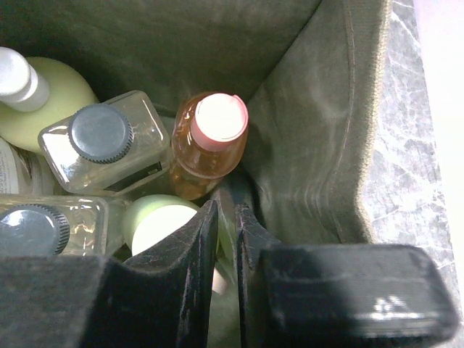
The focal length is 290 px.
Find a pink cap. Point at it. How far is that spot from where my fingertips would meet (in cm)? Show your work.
Where the fingertips would meet: pixel (231, 204), depth ≈ 14.9 cm
Pink cap: pixel (220, 121), depth ≈ 16.1 cm
Forward = object depth − fingertip depth = 16.1 − 14.9 = 1.2 cm
Right of the fingertips ≈ -0.7 cm
Down from the fingertips ≈ -4.5 cm
Distance = √(forward² + right² + down²) = √(1.2² + (-0.7)² + (-4.5)²) = 4.7 cm
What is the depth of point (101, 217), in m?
0.18
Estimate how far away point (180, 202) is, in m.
0.20
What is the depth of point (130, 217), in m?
0.22
